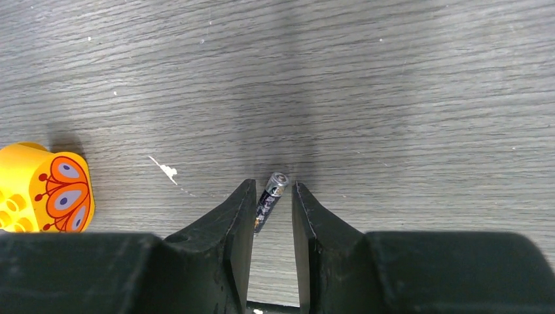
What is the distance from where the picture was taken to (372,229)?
14.9cm

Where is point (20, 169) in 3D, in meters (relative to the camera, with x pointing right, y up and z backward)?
(-0.142, -0.006, -0.154)

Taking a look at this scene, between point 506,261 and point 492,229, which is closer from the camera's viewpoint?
point 506,261

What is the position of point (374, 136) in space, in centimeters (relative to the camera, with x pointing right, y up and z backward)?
(4.4, 1.0, -13.1)

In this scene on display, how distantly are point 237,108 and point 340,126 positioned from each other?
5.2cm

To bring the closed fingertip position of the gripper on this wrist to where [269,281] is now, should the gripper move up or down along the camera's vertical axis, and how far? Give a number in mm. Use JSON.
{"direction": "down", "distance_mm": 63}

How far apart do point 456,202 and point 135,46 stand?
17.7 centimetres

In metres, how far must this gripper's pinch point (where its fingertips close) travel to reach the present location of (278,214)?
0.019

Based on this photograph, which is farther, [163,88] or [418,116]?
[163,88]

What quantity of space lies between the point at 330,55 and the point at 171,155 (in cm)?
10.5

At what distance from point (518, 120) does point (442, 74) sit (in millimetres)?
36

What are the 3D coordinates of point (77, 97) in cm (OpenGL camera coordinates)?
(-12.1, 3.6, -16.8)

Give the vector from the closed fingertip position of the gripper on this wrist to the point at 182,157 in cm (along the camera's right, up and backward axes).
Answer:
(-5.3, 1.7, -1.4)

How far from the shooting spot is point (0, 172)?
0.505 ft

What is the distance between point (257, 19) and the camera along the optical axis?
0.411ft

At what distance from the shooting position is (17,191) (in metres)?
0.153

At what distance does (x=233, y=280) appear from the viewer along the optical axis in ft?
0.261

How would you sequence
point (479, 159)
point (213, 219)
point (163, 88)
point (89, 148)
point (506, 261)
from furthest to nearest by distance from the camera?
1. point (89, 148)
2. point (163, 88)
3. point (479, 159)
4. point (213, 219)
5. point (506, 261)

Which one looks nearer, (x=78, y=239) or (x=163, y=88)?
(x=78, y=239)

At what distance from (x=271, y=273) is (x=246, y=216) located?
87 millimetres

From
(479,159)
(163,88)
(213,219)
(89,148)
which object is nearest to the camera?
(213,219)

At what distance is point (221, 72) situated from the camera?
0.456ft

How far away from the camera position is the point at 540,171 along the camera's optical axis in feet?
0.386

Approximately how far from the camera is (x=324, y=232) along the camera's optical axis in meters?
0.082

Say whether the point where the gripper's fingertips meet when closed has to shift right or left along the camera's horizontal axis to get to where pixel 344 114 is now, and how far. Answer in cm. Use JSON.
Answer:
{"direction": "right", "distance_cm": 3.3}

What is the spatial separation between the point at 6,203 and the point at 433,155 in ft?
0.730

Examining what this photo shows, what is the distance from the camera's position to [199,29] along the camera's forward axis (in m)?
0.134
